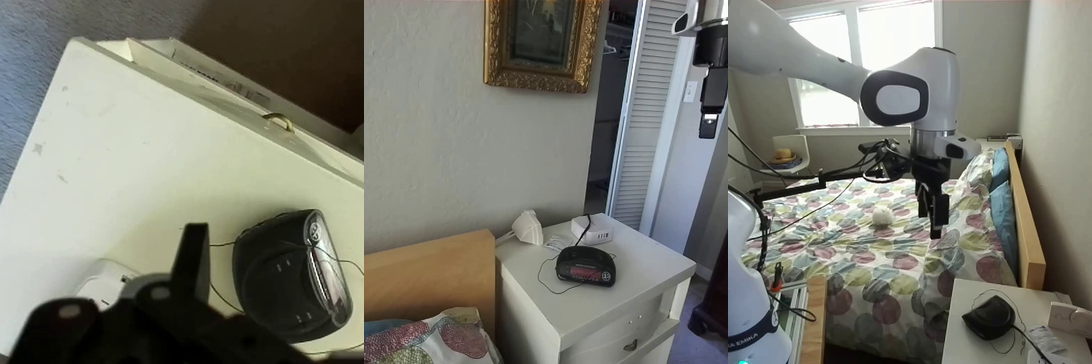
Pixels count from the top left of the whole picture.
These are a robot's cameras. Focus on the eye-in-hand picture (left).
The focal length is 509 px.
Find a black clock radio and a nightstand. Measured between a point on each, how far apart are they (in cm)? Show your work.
Black clock radio: at (277, 285), depth ≈ 49.7 cm
Nightstand: at (118, 153), depth ≈ 51.2 cm
Gap in the image plane ≈ 20.5 cm
Depth gap = 51.2 - 49.7 = 1.5 cm
Distance = √(gap in the image plane² + depth gap²) = √(20.5² + 1.5²) = 20.6 cm
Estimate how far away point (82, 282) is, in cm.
52.2
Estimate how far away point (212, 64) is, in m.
1.039
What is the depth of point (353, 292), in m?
0.554
